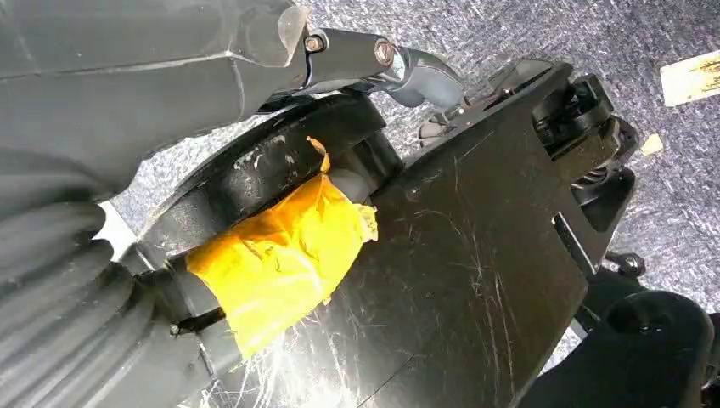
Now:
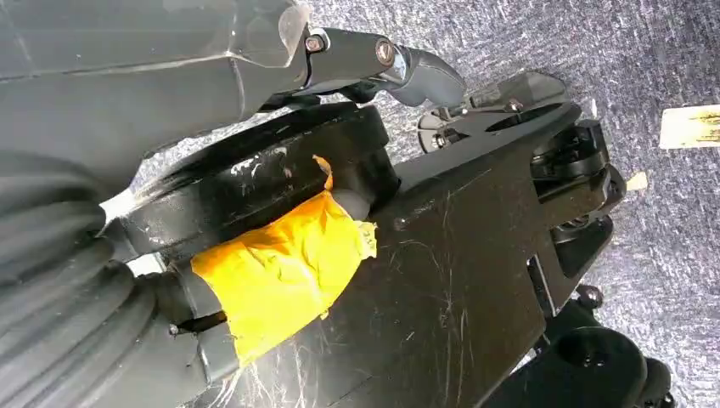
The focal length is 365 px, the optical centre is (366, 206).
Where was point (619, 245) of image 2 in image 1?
[649, 213]
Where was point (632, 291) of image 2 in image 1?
[676, 259]
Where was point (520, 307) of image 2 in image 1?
[556, 267]
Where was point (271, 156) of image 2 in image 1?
[271, 146]
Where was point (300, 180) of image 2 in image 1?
[301, 165]
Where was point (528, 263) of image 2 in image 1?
[553, 221]
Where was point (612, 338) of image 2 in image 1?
[666, 300]
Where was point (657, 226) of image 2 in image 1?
[684, 186]
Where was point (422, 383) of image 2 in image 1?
[468, 358]
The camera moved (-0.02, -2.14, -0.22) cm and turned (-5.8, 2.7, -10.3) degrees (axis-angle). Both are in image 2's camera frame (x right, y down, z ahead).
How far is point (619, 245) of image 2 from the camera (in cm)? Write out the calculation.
Match in image 1: (649, 213)
Lens distortion: small
Without the rotation = (649, 213) rotated by (5.8, -2.7, 10.3) degrees = (619, 224)
Parallax in y = 224 − 245 = -21 px
Pixels from centre = 224 − 206 = 18 px
Depth = (focal length × move down − pixels from centre × move ahead) / parallax = (365 × (-2.14) − 18 × (-0.22)) / (-21) = (-781.1 − (-3.96)) / (-21) = -777.14 / (-21) = 37.0 cm
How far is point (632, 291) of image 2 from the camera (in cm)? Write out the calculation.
Match in image 1: (676, 259)
Lens distortion: small
Without the rotation = (676, 259) rotated by (5.8, -2.7, 10.3) degrees = (633, 271)
Parallax in y = 271 − 291 = -20 px
Pixels from centre = 271 − 206 = 65 px
Depth = (focal length × move down − pixels from centre × move ahead) / parallax = (365 × (-2.14) − 65 × (-0.22)) / (-20) = (-781.1 − (-14.3)) / (-20) = -766.8 / (-20) = 38.3 cm
